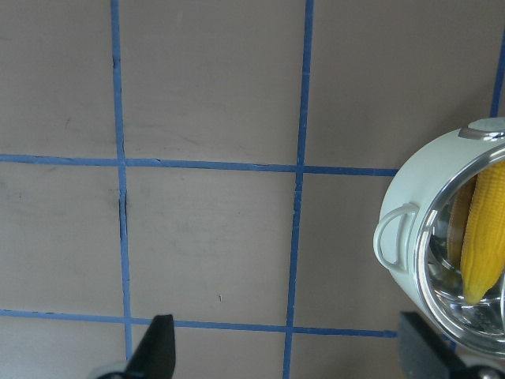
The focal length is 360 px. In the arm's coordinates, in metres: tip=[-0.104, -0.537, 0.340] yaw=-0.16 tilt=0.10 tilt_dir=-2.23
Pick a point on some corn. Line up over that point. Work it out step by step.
Corn: pixel (483, 253)
Going straight down, the gripper lands at: (275, 185)
Offset right in the image ≈ 0.239 m
Offset up in the image ≈ -0.065 m
Image right, in the arm's axes = (cos(yaw), sin(yaw)) = (cos(-0.16), sin(-0.16)) = (0.987, -0.159)
Image up, in the arm's axes = (-sin(yaw), cos(yaw)) = (0.159, 0.987)
Move = offset right × image right + offset up × image up = 0.239 × (0.987, -0.159) + (-0.065) × (0.159, 0.987) = (0.226, -0.102) m
Goal = tip + move = (-0.104, -0.537) + (0.226, -0.102) = (0.122, -0.639) m
Distance to move = √(0.226² + (-0.102)²) = 0.248 m
Lined up before moving (within 0.02 m)? 0.248 ≥ 0.02, so no
